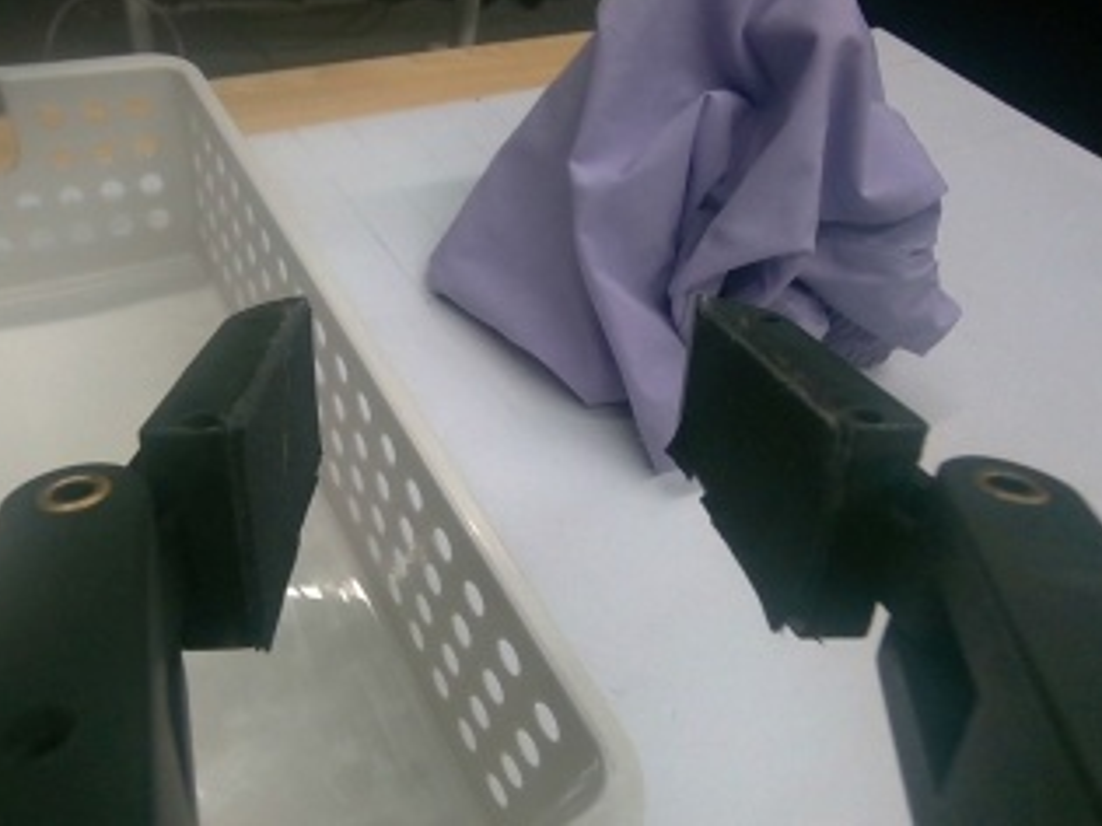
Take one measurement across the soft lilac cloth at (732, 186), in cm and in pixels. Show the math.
True size ≈ 18.1 cm
Edge pixels: (464, 307), (895, 113)
Size in the image = √((895 − 464)² + (307 − 113)²) = 473 px
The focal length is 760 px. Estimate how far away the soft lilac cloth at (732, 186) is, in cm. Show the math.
Distance from the camera = focal length × true size / size in the image = 760 × 18.1 / 473 = 29.1 cm
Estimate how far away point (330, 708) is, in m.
0.217
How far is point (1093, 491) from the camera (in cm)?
31.7
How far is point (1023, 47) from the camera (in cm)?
69.1
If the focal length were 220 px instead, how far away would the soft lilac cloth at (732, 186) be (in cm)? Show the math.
Distance from the camera = focal length × true size / size in the image = 220 × 18.1 / 473 = 8.4 cm
